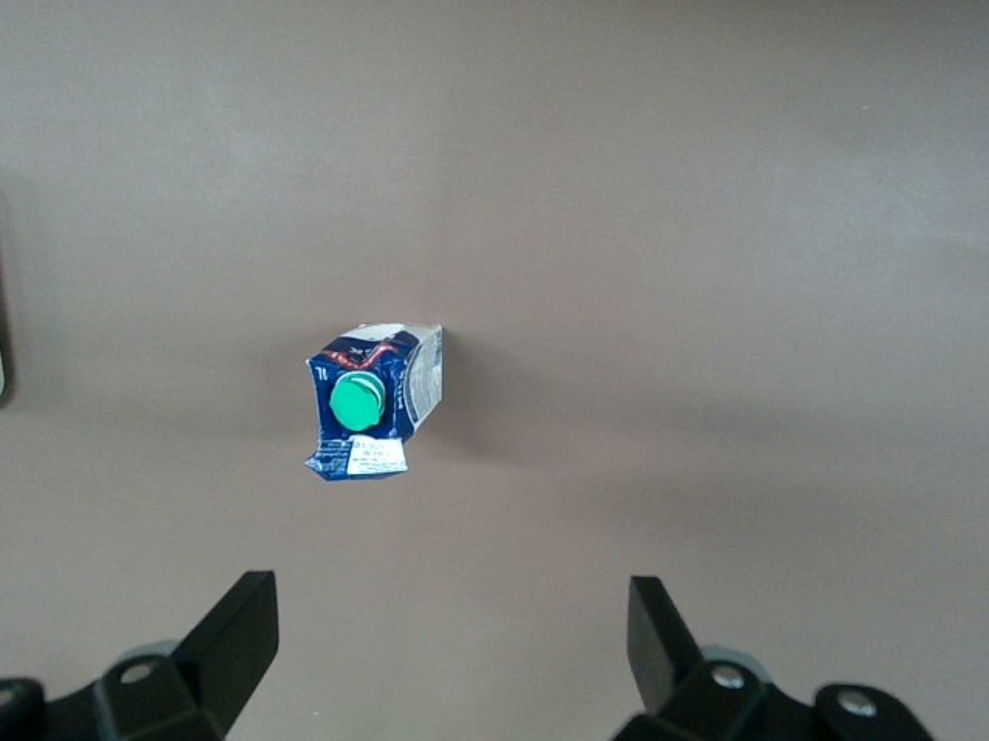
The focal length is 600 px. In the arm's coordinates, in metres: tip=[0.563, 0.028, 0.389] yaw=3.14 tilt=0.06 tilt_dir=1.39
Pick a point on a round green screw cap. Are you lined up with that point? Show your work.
Round green screw cap: pixel (359, 392)
Spot straight below the gripper: (486, 365)
Offset right in the picture ~ -0.069 m
Offset up in the picture ~ 0.018 m (measured parallel to the ground, though from here the point appears below the landing spot)
Picture right, in the arm's axes = (cos(yaw), sin(yaw)) = (cos(3.14), sin(3.14)) = (-1.000, 0.002)
Picture up, in the arm's axes = (-sin(yaw), cos(yaw)) = (-0.002, -1.000)
Move = offset right * picture right + offset up * picture up = -0.069 * (-1.000, 0.002) + 0.018 * (-0.002, -1.000) = (0.069, -0.018) m
Goal = tip + move = (0.563, 0.028) + (0.069, -0.018) = (0.632, 0.010) m
Length of the move = sqrt(0.069**2 + (-0.018)**2) = 0.071 m
Lined up (within 0.02 m)? 0.071 >= 0.02, so no
